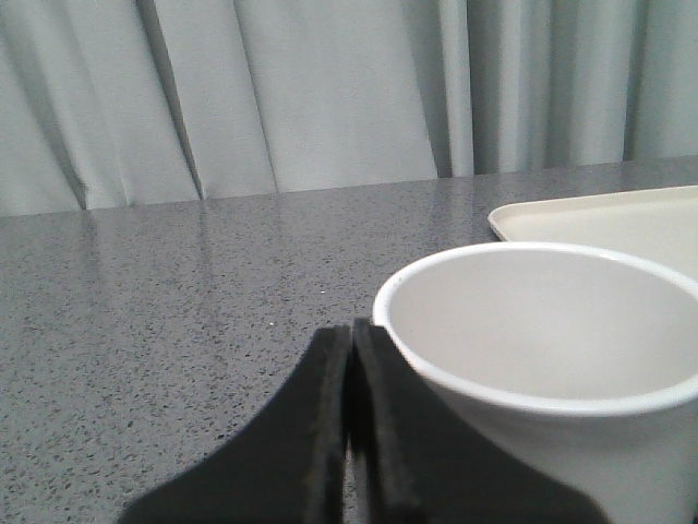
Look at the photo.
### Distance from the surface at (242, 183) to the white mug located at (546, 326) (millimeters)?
Around 476 mm.

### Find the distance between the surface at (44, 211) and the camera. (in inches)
Around 25 in.

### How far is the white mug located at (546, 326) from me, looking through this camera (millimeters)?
Around 192 mm.

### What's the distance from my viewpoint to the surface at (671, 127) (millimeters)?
Around 623 mm.

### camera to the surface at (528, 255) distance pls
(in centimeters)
Around 19 cm.

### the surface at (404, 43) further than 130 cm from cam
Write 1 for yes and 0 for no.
0

